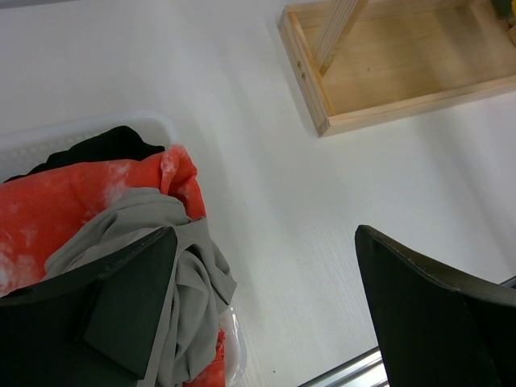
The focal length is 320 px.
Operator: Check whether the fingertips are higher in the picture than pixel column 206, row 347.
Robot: Yes
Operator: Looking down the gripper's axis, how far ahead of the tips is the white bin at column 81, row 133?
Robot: 8.6 in
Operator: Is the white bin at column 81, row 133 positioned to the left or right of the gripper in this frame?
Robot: Left
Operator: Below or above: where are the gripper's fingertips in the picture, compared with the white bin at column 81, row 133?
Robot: Below
